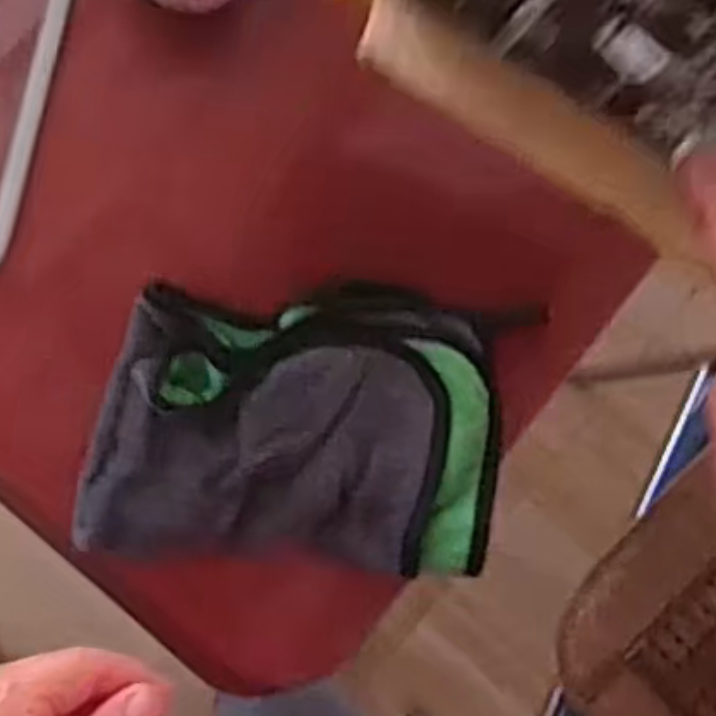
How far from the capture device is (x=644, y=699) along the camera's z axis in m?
0.87

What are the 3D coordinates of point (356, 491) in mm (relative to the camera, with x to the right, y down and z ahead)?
(-2, 68, 501)

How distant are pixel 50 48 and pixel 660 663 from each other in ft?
2.26

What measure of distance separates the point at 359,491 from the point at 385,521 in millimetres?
19

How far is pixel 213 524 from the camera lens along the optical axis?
479 millimetres

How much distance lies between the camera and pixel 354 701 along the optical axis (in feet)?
4.31

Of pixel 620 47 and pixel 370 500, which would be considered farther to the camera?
pixel 370 500

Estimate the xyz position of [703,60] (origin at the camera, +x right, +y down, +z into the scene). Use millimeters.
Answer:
(122, -107, 386)

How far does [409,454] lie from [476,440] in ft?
0.12

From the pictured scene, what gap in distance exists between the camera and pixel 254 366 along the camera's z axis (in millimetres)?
490

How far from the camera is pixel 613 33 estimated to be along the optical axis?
1.292 ft

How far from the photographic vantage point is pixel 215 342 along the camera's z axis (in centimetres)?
49.3

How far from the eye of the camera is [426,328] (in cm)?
52.9

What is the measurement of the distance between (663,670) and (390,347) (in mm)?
496

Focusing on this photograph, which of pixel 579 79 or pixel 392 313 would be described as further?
pixel 392 313

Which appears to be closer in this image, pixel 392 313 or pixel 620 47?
pixel 620 47

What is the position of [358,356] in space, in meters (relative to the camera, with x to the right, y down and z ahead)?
(-0.002, -0.001, 0.512)

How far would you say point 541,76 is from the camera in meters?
0.42

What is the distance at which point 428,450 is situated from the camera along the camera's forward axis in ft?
1.69

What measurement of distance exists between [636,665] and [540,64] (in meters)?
0.62
